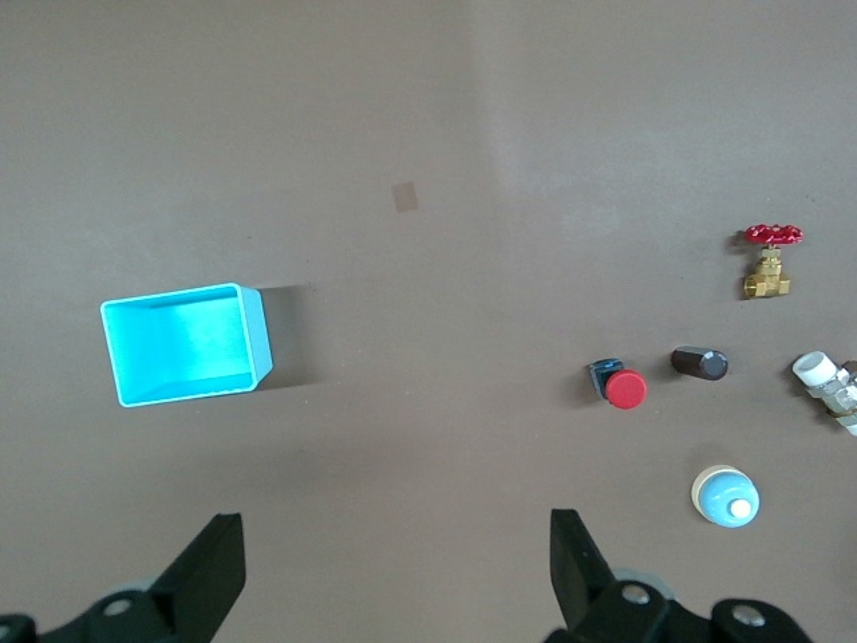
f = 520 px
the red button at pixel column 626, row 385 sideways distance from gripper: 19.4 centimeters right
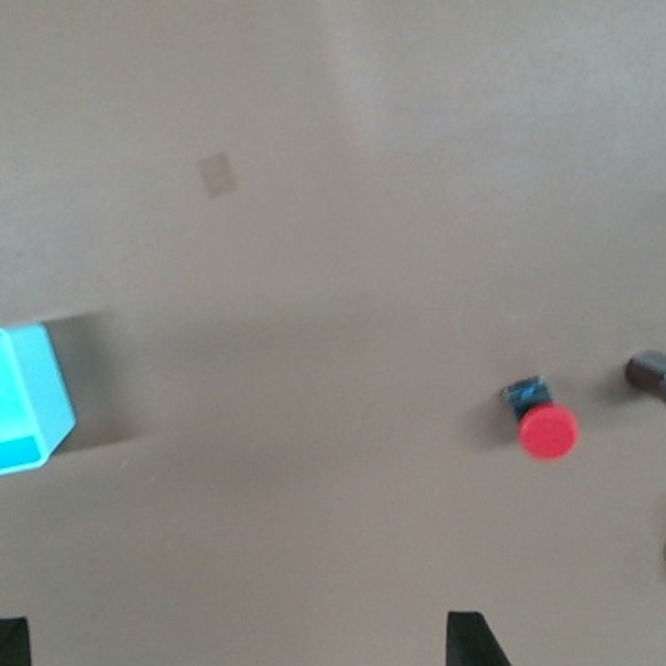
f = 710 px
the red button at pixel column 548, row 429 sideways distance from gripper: 18.2 centimeters right
